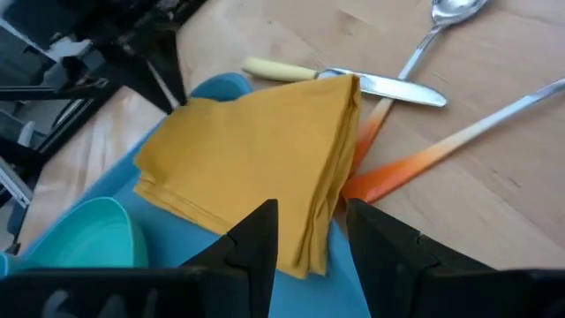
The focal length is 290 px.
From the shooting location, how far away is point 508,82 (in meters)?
0.162

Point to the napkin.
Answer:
(256, 168)

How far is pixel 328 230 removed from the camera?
157mm

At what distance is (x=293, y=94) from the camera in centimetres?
20.4

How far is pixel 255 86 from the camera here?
0.305 m

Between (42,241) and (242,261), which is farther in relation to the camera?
(42,241)

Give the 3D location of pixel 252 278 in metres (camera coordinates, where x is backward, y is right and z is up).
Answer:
(-0.062, -0.006, -0.026)

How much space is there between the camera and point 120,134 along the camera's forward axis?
1.501 ft

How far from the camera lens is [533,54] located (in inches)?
6.36

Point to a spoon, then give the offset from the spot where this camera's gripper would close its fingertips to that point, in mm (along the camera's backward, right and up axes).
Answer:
(446, 13), offset (-88, 103, 120)

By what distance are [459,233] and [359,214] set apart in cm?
8.2

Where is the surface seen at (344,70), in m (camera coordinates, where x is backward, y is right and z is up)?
(-0.238, 0.052, 0.075)

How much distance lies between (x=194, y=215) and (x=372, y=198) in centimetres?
14.5

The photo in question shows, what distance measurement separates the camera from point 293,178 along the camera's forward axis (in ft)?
0.586

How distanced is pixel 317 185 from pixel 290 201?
0.86 inches

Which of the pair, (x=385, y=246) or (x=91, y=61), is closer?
(x=385, y=246)

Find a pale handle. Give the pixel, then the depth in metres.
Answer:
(274, 68), 0.280 metres

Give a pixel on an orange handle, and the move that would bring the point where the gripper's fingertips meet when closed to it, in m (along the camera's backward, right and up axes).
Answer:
[424,163], offset (-0.055, 0.071, 0.017)

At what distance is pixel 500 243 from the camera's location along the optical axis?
0.129 m

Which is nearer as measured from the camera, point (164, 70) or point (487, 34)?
point (487, 34)

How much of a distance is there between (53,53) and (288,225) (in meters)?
0.254
